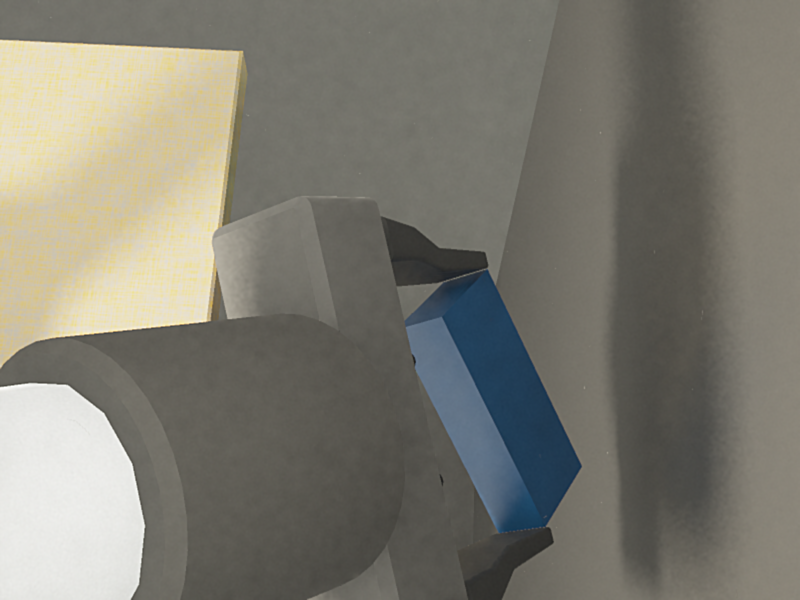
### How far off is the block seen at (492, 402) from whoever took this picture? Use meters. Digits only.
0.355

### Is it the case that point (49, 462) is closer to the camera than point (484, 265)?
yep

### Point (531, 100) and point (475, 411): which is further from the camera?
point (531, 100)

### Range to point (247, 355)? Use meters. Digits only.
0.251

